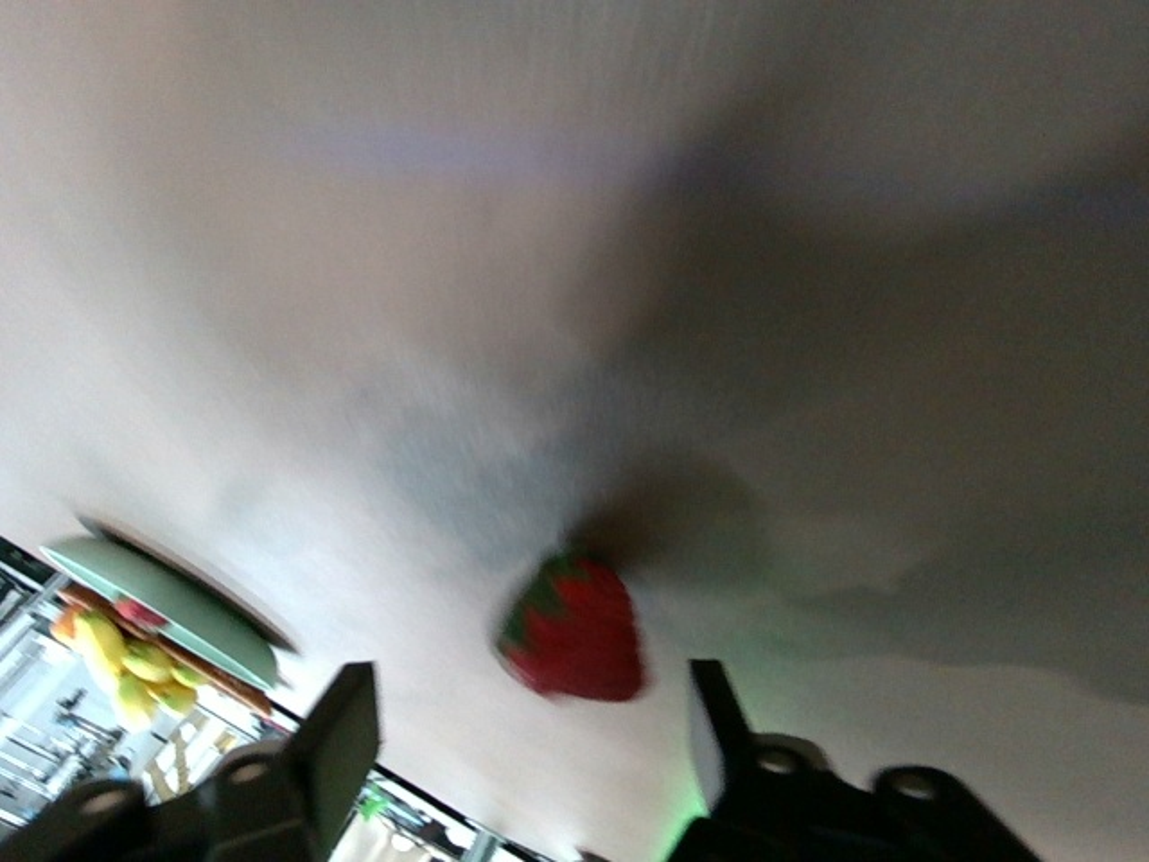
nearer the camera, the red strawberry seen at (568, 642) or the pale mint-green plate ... the red strawberry
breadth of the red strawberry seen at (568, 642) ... 3.1 cm
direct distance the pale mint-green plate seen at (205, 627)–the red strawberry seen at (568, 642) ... 39.8 cm
